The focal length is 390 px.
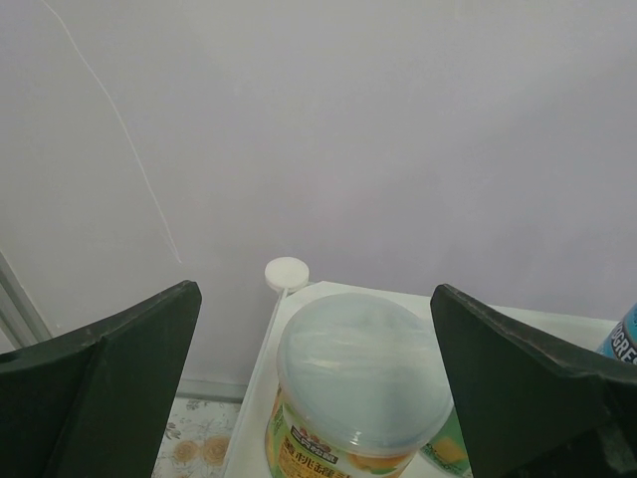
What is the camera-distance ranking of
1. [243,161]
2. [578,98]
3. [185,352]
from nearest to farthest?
[185,352], [578,98], [243,161]

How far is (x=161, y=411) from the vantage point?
4.68 inches

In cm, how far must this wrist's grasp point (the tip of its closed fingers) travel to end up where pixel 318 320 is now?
2.7

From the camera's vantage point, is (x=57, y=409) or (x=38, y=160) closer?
(x=57, y=409)

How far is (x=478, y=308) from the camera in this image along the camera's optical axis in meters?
0.12

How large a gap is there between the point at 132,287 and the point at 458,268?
383 millimetres

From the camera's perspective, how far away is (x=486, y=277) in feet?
1.34

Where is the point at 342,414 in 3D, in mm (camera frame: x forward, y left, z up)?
(142, -8, -63)

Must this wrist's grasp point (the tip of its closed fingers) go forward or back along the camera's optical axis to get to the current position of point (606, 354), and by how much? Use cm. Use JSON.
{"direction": "forward", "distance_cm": 4.6}

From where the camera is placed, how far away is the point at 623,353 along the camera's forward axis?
18.0 cm

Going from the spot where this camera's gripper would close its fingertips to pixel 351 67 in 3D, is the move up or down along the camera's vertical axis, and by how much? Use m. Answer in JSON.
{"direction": "up", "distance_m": 0.156}

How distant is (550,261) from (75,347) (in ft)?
1.37

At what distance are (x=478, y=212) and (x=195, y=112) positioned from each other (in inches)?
10.67

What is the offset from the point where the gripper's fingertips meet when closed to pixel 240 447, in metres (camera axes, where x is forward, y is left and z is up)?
(0.055, 0.039, -0.090)

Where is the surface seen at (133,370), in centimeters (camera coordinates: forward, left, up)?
(10.1, 4.9, -3.3)

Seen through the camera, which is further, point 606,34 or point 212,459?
point 212,459

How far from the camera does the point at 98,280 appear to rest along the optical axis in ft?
1.56

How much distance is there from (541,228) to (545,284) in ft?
0.24

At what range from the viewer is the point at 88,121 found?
1.143 ft

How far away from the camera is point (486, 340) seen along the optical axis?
10.1cm

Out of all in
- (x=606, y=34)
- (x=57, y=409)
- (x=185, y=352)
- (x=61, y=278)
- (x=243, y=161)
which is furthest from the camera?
(x=61, y=278)

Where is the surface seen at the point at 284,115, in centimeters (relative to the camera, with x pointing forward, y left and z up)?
(32.6, 3.1, 10.9)

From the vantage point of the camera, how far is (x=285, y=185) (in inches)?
14.43

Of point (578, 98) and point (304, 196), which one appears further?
point (304, 196)

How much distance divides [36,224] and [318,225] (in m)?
0.32

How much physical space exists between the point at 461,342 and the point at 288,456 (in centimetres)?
9.6

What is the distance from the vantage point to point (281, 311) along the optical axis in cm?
28.1
